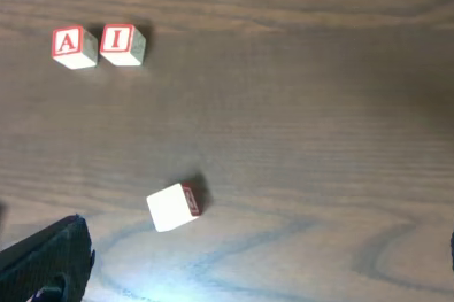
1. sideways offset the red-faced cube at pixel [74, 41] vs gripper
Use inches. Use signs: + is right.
-7.3
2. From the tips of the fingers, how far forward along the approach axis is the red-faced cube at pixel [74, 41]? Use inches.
10.9
